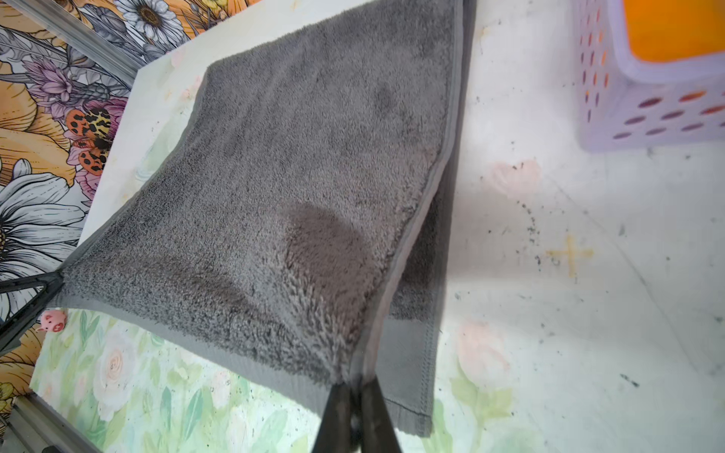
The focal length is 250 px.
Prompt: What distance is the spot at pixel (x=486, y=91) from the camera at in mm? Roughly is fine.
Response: 229

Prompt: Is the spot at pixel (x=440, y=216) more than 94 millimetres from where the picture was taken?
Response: Yes

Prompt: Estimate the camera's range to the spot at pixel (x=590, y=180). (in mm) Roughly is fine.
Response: 181

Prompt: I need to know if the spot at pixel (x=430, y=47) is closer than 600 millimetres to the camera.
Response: Yes

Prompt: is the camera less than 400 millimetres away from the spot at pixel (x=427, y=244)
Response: Yes

